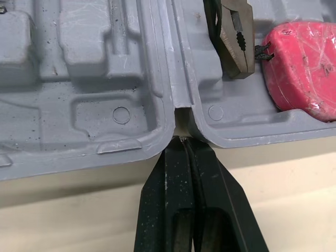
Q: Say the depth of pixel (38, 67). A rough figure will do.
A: 0.09 meters
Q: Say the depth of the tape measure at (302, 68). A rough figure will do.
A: 0.11 meters
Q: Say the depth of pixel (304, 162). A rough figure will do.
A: 0.12 meters
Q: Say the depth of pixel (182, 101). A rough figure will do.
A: 0.08 meters
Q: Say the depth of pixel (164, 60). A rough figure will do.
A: 0.09 meters
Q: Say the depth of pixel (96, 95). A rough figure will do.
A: 0.10 meters
